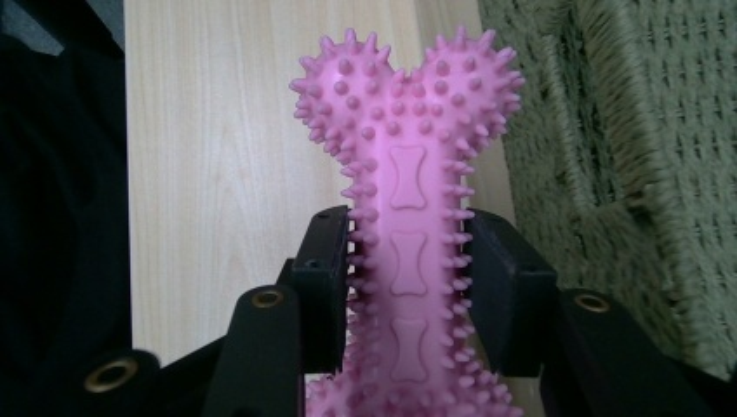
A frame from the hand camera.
At what distance from the camera does the surface at (207, 96) appear? Answer in centimetres.
That's 25.5 cm.
For this image, determine the depth of the surface at (205, 86). Answer in centimetres.
It's 25.7 cm away.
How far off is the surface at (72, 268) from whoever took this picture? Answer in centimetres.
Roughly 29.9 cm.
Where along the depth axis is the surface at (247, 334), counting from the camera? Answer in centimetres.
Looks like 5.5 cm.
Guess how far the surface at (534, 280) is from the lens. Answer in centimetres.
6.5 cm from the camera.
In this picture, how far from the camera is the surface at (331, 400)? Answer in centimetres.
About 7.9 cm from the camera.
